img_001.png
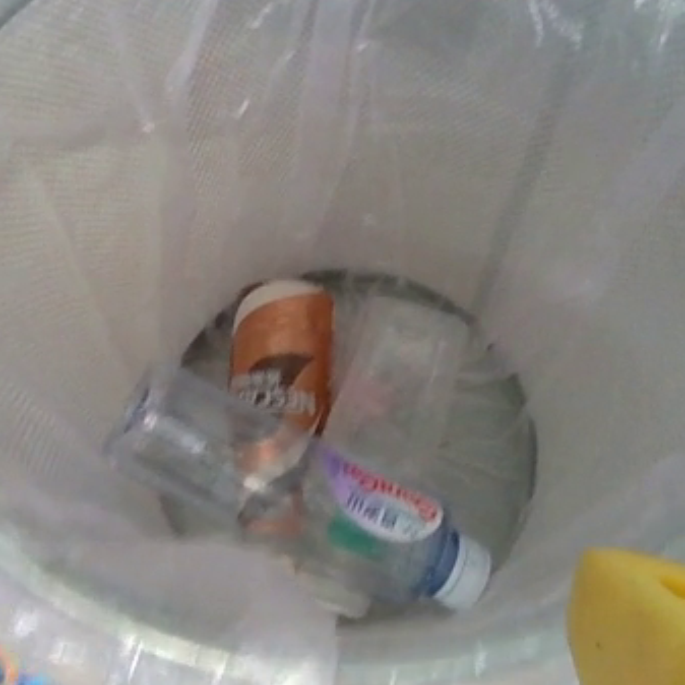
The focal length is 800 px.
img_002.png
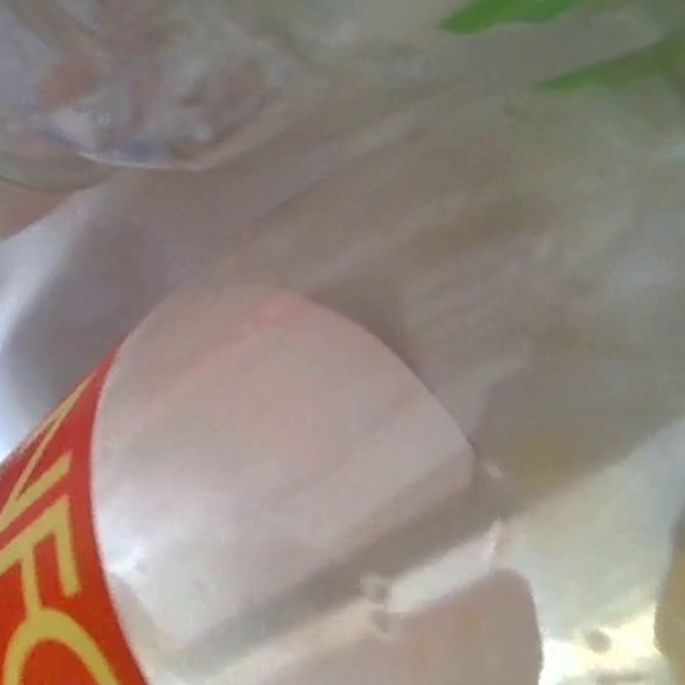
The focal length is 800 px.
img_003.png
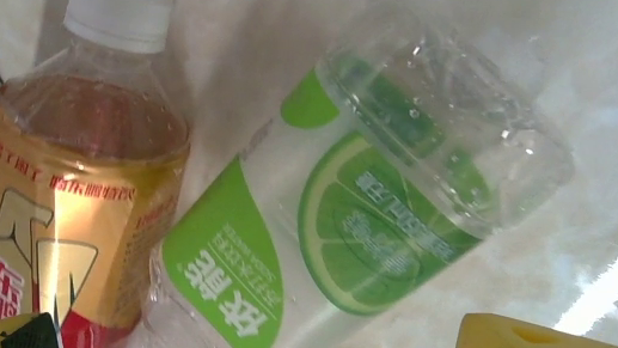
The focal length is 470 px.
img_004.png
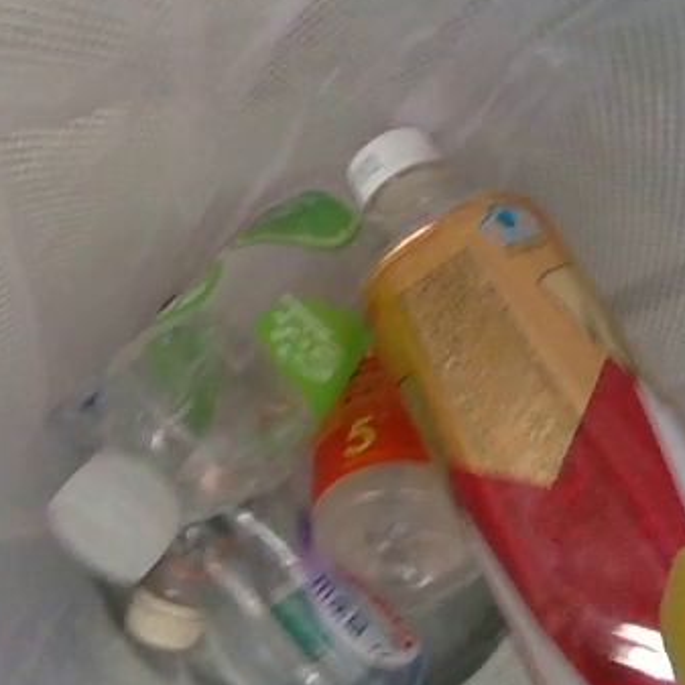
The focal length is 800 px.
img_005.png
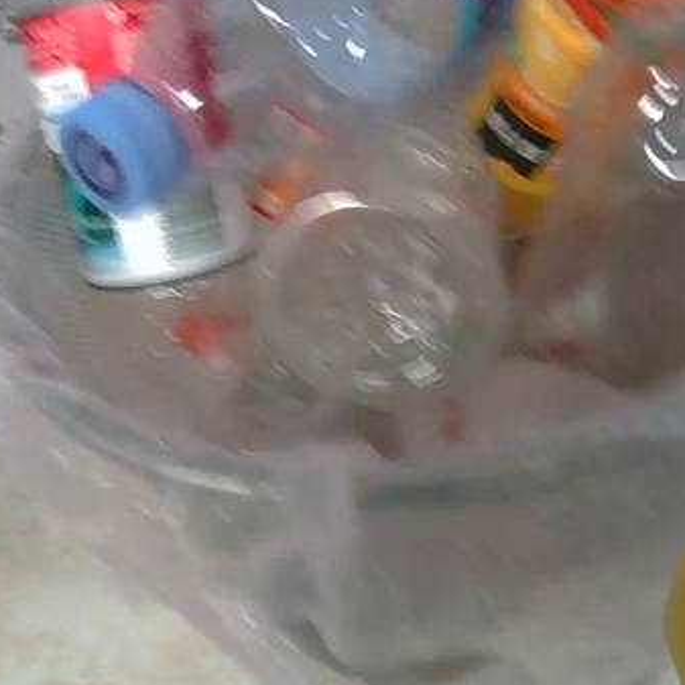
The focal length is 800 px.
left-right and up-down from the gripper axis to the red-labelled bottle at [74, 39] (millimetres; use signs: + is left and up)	(59, 35)
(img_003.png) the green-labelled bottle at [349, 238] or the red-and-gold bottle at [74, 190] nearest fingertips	green-labelled bottle
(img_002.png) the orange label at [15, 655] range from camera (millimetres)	80
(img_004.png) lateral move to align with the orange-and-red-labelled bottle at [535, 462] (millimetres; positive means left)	-68
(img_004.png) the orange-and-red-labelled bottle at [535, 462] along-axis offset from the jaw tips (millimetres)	96
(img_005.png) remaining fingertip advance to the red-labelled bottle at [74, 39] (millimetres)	180
